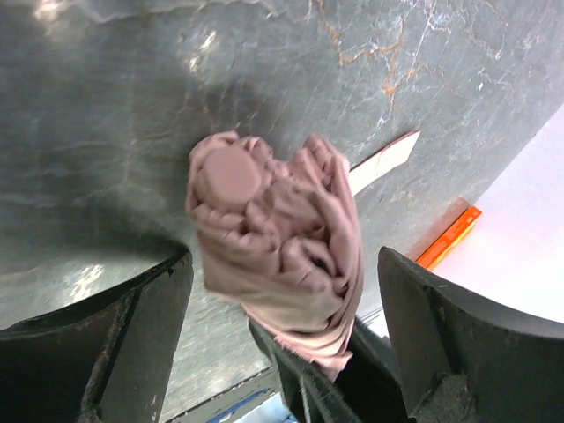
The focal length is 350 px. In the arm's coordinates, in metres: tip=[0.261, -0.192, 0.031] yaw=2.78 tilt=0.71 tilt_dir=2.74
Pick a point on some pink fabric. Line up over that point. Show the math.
Pink fabric: at (280, 250)
Going straight down, the gripper lands at: (282, 258)
Gap right in the image: about -0.017 m
Gap up in the image: about 0.044 m
Image right, in the arm's axes = (cos(yaw), sin(yaw)) = (cos(2.78), sin(2.78)) = (-0.935, 0.354)
Image up, in the arm's axes = (-sin(yaw), cos(yaw)) = (-0.354, -0.935)
Move = gap right * image right + gap up * image up = -0.017 * (-0.935, 0.354) + 0.044 * (-0.354, -0.935) = (0.000, -0.047) m
New position = tip + move = (0.261, -0.192) + (0.000, -0.047) = (0.261, -0.239) m
Distance to move = sqrt(0.000^2 + (-0.047)^2) = 0.047 m
Already lined up (within 0.02 m)? 0.047 >= 0.02, so no
